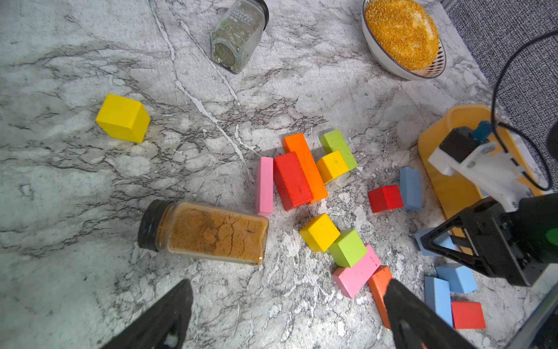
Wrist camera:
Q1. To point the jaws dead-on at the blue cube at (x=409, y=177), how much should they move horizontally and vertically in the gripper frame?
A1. Right 19.3 cm; down 4.8 cm

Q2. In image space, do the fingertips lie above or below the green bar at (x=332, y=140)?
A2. Below

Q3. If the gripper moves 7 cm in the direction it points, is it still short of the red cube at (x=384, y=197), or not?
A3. Yes

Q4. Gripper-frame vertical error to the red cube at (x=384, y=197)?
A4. Down 4.9 cm

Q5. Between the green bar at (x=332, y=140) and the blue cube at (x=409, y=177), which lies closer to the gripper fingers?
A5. The green bar

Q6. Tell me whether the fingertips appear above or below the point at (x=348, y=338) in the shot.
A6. Above

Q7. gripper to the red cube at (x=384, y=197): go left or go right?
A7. Right

